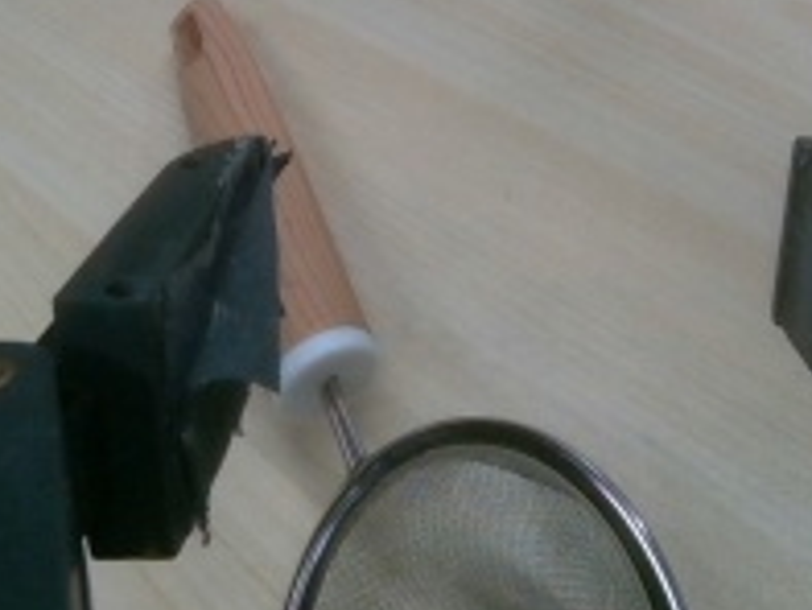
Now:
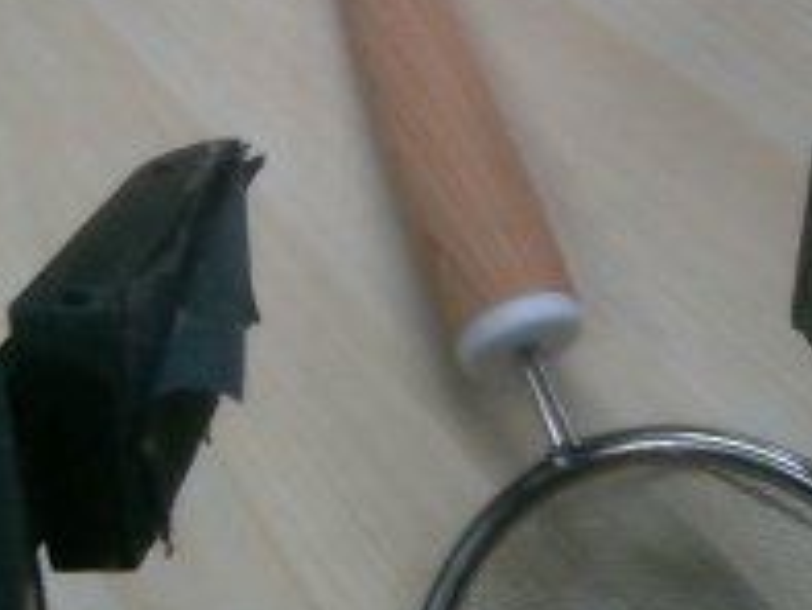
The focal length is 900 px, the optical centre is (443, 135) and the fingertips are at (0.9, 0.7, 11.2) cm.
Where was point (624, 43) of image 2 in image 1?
[453, 93]
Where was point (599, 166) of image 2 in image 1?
[433, 205]
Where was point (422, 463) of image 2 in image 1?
[256, 505]
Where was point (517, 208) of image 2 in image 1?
[322, 257]
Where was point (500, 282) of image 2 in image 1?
[313, 316]
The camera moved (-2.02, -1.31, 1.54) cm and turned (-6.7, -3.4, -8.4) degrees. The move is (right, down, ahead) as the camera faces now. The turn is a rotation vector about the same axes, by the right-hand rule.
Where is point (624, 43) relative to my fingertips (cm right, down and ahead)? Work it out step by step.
In image 1: (453, 93)
Lens distortion: small
With the camera's turn undone = (453, 93) rotated by (6.7, 3.4, 8.4) degrees = (521, -8)
Disparity in x = 521 − 624 = -103 px
Pixels from centre = 521 − 443 = 78 px
Depth = (focal length × move right − pixels from centre × move ahead) / disparity = (900 × (-2.02) − 78 × 1.54) / (-103) = (-1818 − 120.12) / (-103) = -1938.12 / (-103) = 18.8 cm
Right of the camera = (x − centre x) × depth / focal length = (624 − 443) × 18.8 / 900 = 3.8 cm
Down from the camera = (y − centre y) × depth / focal length = (43 − 135) × 18.8 / 900 = -1.9 cm
From the fingertips = (right, down, depth) − fingertips = (3.8, -1.9, 18.8) − (0.9, 0.7, 11.2) = (2.9, -2.6, 7.6) cm
Would closing now pinch that exact spot? no
